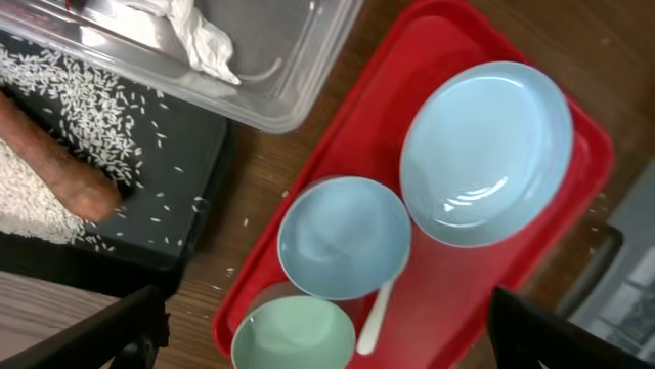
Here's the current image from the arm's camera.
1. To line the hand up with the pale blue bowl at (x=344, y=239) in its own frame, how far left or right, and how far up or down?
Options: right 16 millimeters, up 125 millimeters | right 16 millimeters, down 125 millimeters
right 16 millimeters, down 125 millimeters
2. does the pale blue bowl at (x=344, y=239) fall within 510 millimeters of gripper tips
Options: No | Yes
Yes
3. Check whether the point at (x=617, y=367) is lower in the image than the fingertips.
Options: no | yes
yes
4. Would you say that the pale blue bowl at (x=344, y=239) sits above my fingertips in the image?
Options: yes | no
yes
